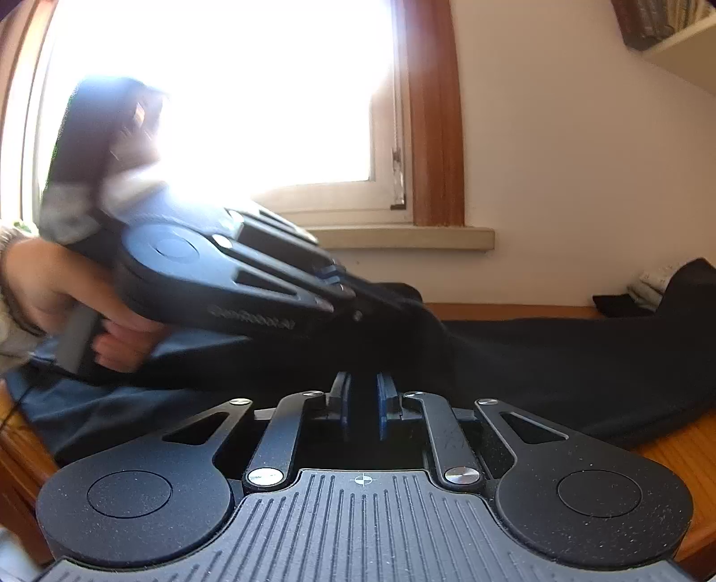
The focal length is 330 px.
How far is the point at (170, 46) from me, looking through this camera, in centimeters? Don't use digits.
Fifty-three centimetres.
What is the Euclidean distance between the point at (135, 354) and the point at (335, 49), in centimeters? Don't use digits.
Sixty-six centimetres.
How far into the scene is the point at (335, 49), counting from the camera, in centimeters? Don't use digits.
Fifty-three centimetres.
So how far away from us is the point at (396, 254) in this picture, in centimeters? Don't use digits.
Fifty-one centimetres.
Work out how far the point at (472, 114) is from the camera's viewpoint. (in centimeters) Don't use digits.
Forty-three centimetres.
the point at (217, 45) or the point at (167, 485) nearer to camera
The point at (167, 485).
